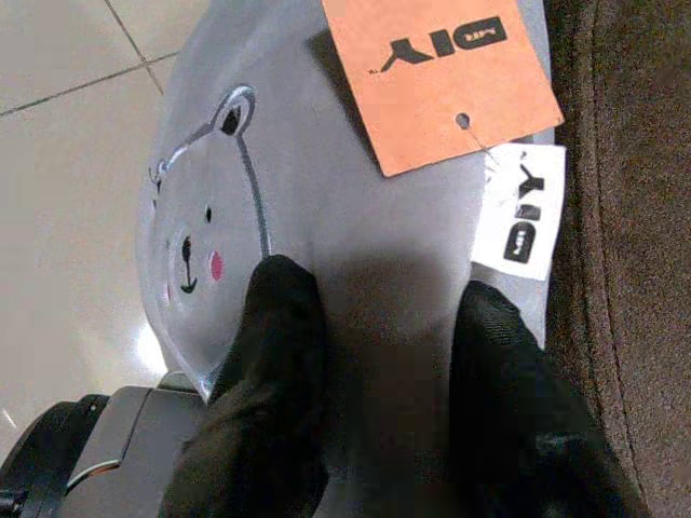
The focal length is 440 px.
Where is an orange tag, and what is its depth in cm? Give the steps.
Position in the image: (439, 67)
Endpoints: (352, 90), (527, 36)
Span in pixels = √((527 - 352)² + (90 - 36)²) = 183 px
Real span ≈ 3.3 cm
Distance = focal length × real span / span in pixels = 440 × 3.3 / 183 = 7.9 cm
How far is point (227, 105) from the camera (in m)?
0.140
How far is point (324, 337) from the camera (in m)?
0.084
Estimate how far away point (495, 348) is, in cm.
6.8
